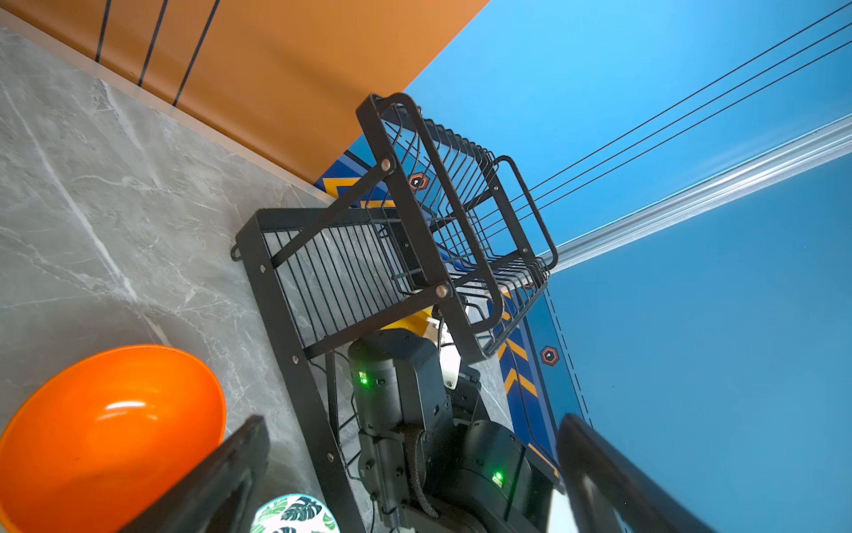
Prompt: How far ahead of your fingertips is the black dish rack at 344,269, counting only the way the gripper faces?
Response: 14.1 inches

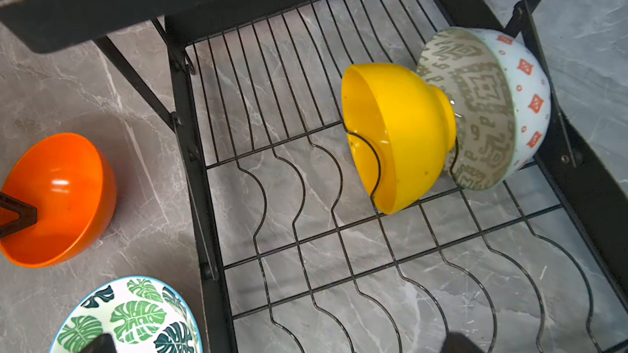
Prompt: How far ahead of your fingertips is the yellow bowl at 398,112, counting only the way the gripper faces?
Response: 5.4 inches

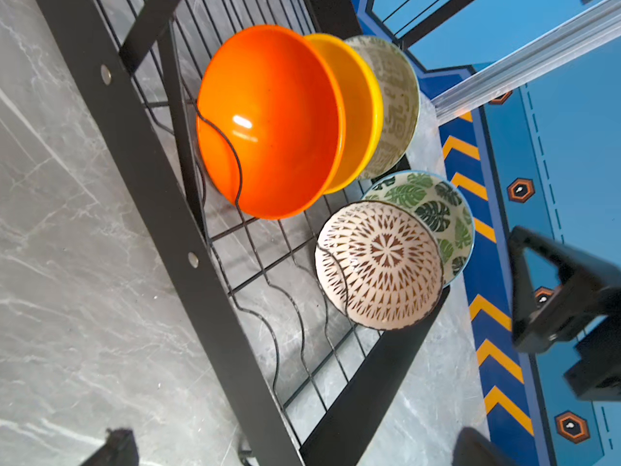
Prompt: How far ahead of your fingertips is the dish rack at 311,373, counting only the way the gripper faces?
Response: 6.4 inches

